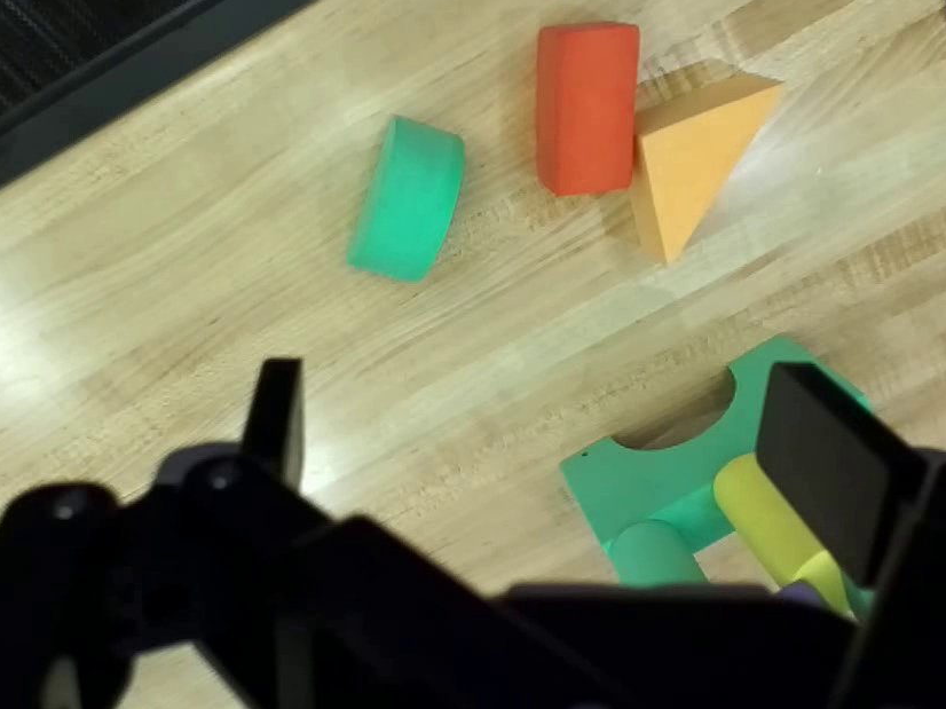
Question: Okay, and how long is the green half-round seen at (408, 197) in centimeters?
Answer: 7.7 cm

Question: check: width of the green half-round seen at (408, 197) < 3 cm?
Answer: nope

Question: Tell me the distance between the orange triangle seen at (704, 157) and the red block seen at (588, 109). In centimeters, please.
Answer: 6.5 cm

